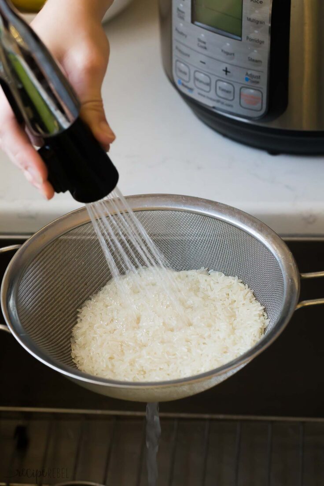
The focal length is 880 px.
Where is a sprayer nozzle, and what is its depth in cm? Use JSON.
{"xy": [79, 164], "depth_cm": 62.4}
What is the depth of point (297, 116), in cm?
83.2
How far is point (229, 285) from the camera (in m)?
0.841
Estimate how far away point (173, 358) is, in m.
0.766
